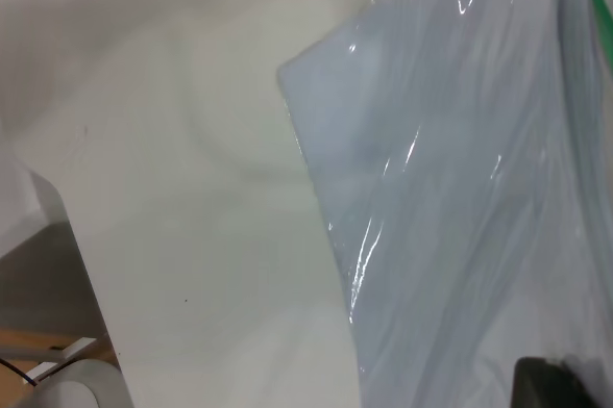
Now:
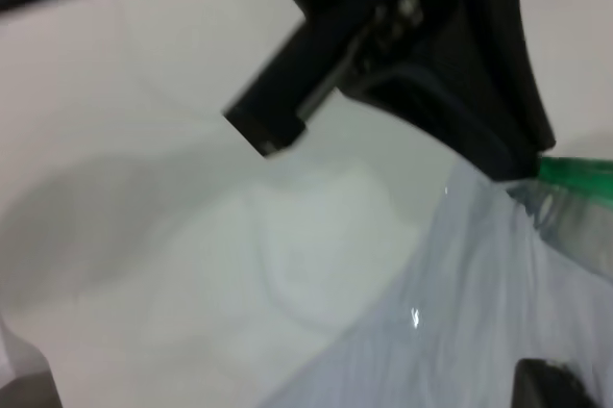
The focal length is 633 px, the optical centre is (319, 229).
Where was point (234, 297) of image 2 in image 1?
[259, 123]
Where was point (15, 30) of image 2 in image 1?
out of view
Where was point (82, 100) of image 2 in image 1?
out of view
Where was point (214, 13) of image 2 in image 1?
out of view
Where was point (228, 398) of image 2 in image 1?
[253, 235]
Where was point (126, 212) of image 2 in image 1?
[138, 25]
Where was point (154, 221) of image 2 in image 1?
[169, 34]
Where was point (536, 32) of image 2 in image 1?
out of view
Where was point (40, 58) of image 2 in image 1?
out of view
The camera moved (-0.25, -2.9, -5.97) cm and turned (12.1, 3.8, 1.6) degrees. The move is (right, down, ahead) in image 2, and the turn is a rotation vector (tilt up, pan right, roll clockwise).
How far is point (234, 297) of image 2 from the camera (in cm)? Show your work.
Same point in image 1: (259, 123)
Lens distortion: small
Corrected for the turn = (259, 123) rotated by (-12.1, -3.8, -1.6) degrees = (216, 260)
Parallax in y = 260 − 297 = -37 px
Pixels from centre = 260 − 229 = 31 px
Depth = (focal length × move down − pixels from centre × move ahead) ÷ parallax = (633 × (-2.9) − 31 × (-5.97)) ÷ (-37) = (-1835.7 − (-185.07)) ÷ (-37) = -1650.63 ÷ (-37) = 44.6 cm
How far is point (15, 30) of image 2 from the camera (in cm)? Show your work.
Same point in image 1: out of view, so can't triangulate
Depth by eye ≈ 64.3 cm
